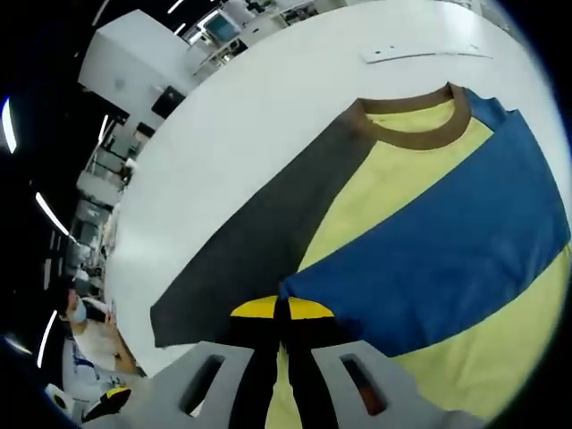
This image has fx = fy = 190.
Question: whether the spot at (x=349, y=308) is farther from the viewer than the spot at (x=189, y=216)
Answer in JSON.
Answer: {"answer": false}

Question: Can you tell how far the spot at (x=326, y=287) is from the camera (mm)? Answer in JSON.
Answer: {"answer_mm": 124}

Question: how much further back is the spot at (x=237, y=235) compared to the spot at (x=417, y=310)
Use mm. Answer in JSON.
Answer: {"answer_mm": 116}

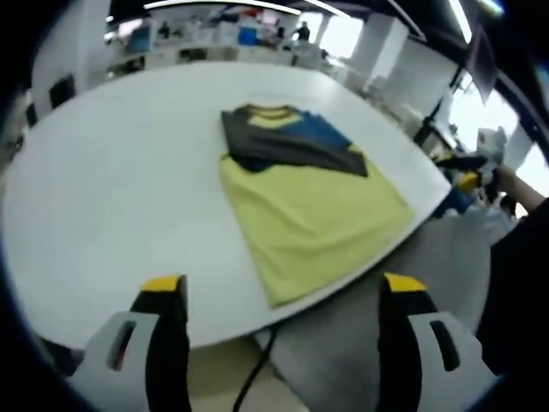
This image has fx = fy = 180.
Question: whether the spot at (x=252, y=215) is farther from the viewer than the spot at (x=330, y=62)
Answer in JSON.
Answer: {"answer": false}

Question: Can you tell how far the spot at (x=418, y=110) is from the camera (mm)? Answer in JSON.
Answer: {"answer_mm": 3231}

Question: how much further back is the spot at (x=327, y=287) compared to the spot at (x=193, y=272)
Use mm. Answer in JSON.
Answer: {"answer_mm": 30}

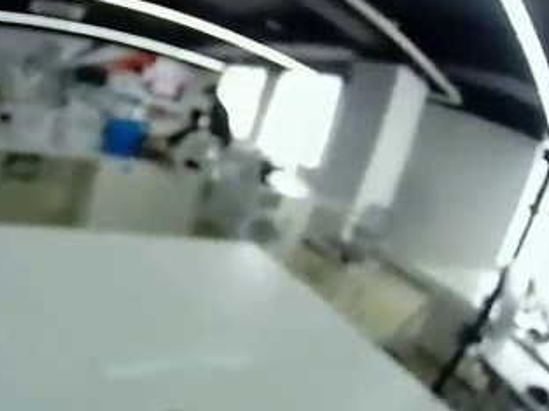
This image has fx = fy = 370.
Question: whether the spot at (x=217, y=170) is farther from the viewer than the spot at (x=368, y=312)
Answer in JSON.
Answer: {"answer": false}

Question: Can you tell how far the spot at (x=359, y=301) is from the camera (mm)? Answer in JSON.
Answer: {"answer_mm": 3506}

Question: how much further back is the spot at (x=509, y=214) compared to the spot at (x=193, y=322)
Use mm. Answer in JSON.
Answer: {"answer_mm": 3438}

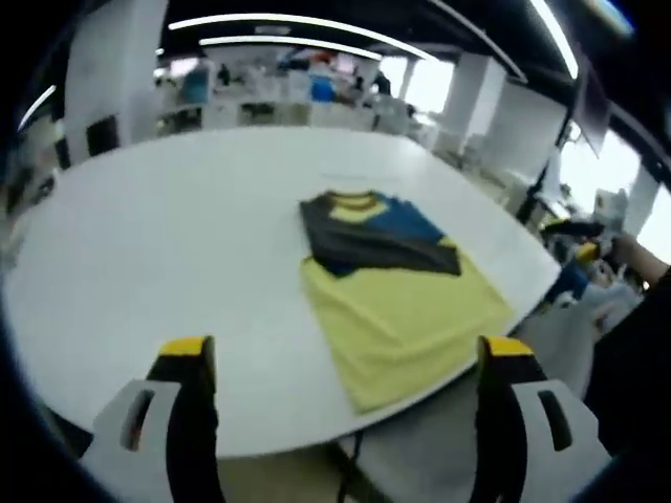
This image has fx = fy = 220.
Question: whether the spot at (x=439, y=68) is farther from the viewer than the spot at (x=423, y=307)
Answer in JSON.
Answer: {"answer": true}

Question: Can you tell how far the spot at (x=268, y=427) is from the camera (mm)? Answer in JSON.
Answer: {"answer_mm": 171}

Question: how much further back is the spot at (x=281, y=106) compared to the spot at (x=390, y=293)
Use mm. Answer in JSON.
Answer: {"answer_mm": 3461}

